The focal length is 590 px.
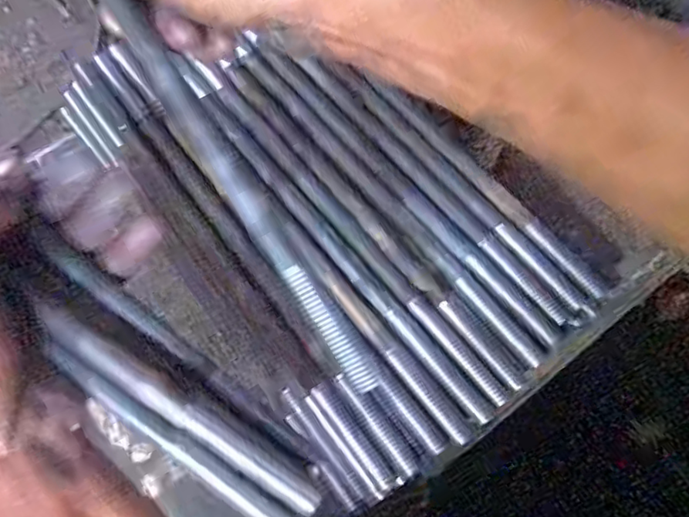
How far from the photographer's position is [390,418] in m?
0.288

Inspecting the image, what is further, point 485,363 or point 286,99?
point 286,99

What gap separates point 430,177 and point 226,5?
0.161 m

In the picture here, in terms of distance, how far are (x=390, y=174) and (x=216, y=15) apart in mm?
151

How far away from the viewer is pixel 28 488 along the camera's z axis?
0.192m

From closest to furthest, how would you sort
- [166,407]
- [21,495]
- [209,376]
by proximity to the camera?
[21,495], [166,407], [209,376]

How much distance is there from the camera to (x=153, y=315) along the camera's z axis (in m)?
0.243

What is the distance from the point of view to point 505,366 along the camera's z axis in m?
0.292

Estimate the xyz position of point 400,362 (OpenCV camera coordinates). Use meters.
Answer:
(0.028, 0.052, 0.293)

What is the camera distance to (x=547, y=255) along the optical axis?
0.311 meters

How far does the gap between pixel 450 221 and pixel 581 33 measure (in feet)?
0.447

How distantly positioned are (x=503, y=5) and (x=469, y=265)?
0.143 m

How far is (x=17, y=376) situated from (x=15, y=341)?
1.2 centimetres

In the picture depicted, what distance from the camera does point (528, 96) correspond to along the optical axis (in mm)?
216

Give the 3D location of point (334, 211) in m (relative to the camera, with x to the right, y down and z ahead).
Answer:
(-0.005, -0.026, 0.326)

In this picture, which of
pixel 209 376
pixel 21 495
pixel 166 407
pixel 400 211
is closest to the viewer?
pixel 21 495

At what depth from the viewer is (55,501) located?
19.6 cm

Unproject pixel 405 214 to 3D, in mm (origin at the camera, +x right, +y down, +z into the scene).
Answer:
(34, -24, 323)

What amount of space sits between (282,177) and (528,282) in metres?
0.146

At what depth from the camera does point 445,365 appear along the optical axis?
0.294 m

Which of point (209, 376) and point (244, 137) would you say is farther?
point (244, 137)

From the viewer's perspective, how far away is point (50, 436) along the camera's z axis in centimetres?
20.3

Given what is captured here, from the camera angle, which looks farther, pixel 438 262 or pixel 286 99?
pixel 286 99
